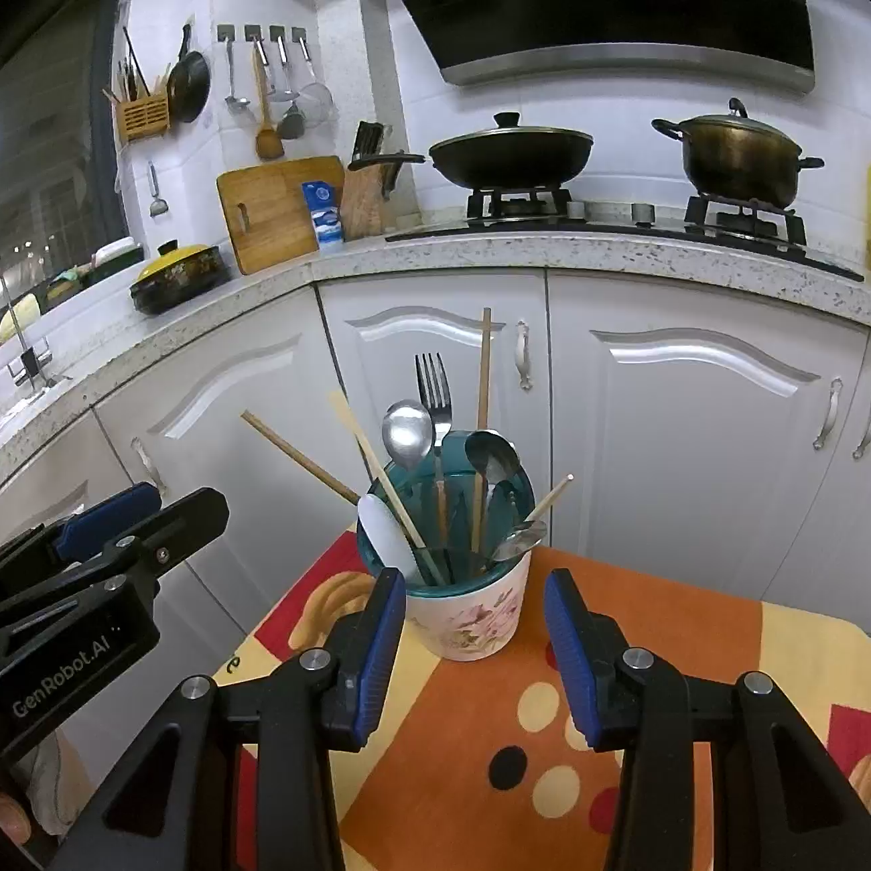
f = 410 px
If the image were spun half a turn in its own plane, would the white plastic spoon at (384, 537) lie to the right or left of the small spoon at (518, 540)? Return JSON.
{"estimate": "right"}
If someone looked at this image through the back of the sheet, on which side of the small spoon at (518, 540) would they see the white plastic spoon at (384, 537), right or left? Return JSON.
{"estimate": "right"}
